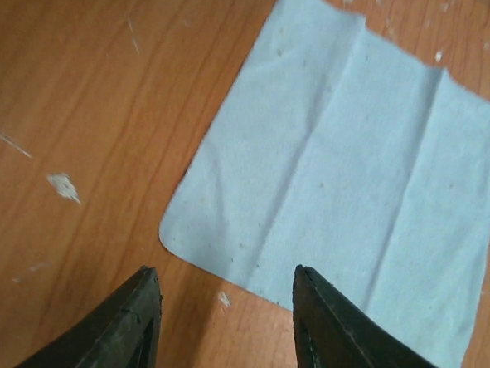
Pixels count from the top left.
> Say the depth of the cloth at pixel (348, 161). (Unit: cm) Roughly is fine. Number only.
14
> gripper has to go right for the cloth at pixel (348, 161)? Yes or no?
Yes.
